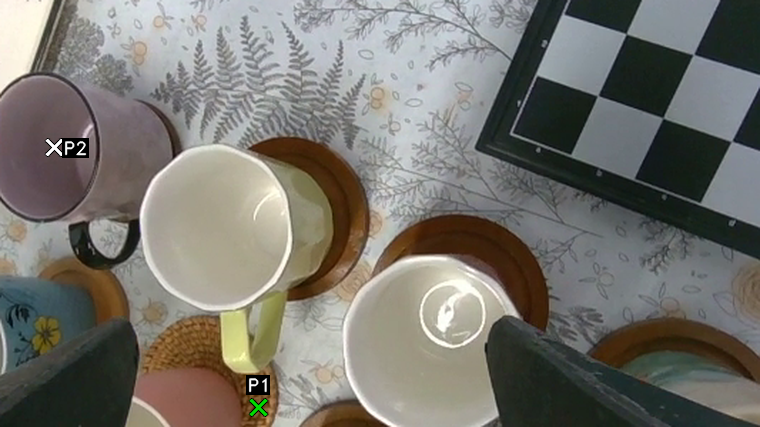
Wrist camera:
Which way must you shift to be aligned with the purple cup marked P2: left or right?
left

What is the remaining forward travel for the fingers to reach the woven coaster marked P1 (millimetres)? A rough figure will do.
112

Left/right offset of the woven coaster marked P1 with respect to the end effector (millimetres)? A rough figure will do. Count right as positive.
-39

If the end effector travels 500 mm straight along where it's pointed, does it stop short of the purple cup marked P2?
No

